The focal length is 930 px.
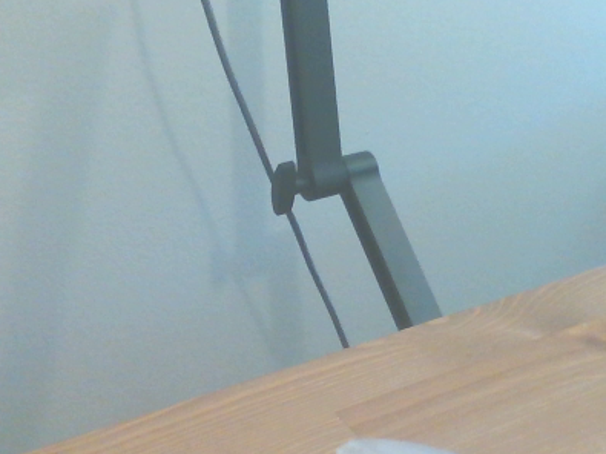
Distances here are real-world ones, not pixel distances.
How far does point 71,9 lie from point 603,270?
0.408 m

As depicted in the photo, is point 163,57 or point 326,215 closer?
point 163,57

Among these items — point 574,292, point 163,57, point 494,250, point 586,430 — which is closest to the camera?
point 586,430

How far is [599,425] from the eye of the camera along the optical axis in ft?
1.489

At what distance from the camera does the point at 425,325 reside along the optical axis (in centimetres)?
53.6

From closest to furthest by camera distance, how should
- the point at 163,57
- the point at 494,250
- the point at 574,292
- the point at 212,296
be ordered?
1. the point at 574,292
2. the point at 163,57
3. the point at 212,296
4. the point at 494,250

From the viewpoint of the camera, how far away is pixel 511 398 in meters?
0.474

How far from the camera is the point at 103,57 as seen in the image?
0.689m

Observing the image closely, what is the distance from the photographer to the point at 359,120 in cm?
83.2

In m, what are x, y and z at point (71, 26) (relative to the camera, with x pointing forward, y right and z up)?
(0.667, -0.166, 0.144)

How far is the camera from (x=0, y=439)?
782mm

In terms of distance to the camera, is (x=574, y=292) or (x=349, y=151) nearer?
(x=574, y=292)

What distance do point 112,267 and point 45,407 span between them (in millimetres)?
131

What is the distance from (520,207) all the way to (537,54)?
173 mm

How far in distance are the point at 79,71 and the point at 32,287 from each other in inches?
6.94

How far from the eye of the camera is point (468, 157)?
92.1cm

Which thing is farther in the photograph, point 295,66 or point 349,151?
point 349,151

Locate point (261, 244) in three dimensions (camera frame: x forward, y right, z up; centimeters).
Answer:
(83.8, -3.7, -1.6)

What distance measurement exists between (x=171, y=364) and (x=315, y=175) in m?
0.288

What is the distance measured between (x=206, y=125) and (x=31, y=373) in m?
0.245

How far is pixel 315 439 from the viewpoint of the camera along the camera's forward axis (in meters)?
0.439

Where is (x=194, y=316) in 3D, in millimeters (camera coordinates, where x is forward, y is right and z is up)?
(832, -96, -79)

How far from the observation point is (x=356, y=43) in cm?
79.4
